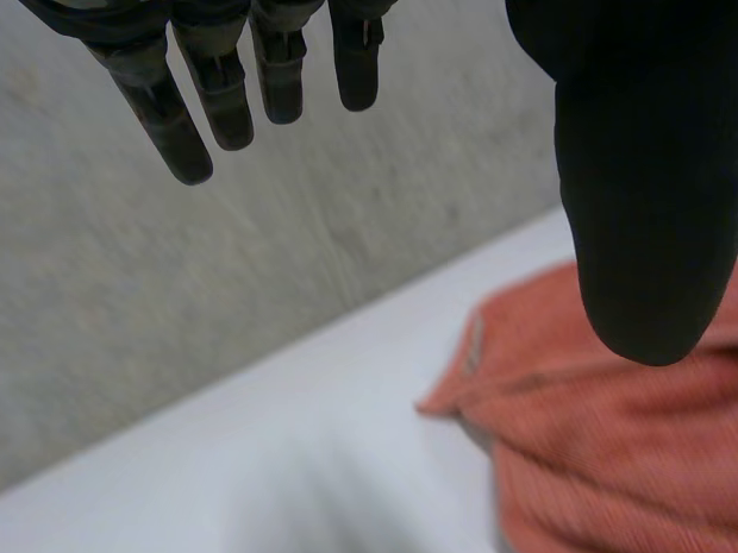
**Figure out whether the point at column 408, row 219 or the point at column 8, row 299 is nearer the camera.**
the point at column 8, row 299

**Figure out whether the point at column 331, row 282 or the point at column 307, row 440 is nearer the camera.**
the point at column 307, row 440

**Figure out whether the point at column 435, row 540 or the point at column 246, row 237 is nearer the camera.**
the point at column 435, row 540

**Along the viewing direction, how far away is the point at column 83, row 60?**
519 mm

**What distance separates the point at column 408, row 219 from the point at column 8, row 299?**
513 mm

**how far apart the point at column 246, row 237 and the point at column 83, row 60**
264 mm

